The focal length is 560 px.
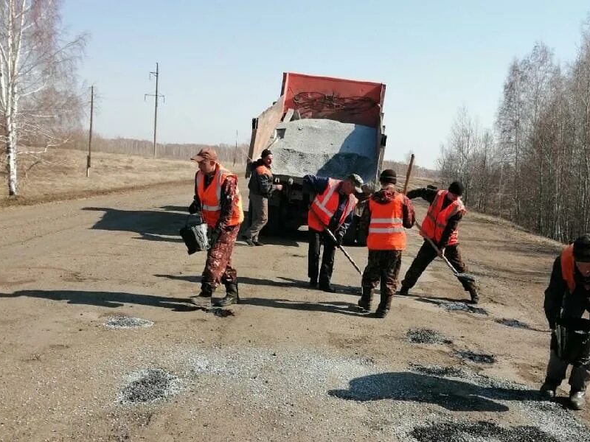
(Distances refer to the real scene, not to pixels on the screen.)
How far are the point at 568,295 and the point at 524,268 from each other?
273 inches

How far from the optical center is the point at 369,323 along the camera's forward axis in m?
6.03

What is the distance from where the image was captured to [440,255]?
7296mm

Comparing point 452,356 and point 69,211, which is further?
point 69,211

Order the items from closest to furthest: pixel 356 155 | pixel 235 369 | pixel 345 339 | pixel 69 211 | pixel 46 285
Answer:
pixel 235 369, pixel 345 339, pixel 46 285, pixel 356 155, pixel 69 211

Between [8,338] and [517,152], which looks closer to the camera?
[8,338]

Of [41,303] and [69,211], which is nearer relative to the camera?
[41,303]

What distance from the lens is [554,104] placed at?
29223 mm

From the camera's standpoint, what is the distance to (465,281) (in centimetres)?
726

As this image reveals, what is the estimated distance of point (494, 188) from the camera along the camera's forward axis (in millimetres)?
40841

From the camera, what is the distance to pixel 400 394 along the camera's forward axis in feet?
13.5

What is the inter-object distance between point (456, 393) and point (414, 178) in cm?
6347

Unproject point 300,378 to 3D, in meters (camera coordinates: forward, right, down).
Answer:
(4.28, 0.04, 1.20)

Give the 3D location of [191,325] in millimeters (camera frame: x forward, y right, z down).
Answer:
(5393, -995, 1010)

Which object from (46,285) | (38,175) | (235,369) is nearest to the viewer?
(235,369)

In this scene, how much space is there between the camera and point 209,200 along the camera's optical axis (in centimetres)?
605

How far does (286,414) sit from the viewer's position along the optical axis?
366 centimetres

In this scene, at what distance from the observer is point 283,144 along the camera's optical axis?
36.9 ft

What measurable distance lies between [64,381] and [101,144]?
6039 centimetres

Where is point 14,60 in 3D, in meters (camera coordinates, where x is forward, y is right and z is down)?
(15.90, -7.93, -4.54)

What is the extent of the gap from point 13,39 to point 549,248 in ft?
51.2

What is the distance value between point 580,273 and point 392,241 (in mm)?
2422

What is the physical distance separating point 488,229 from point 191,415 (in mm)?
16613
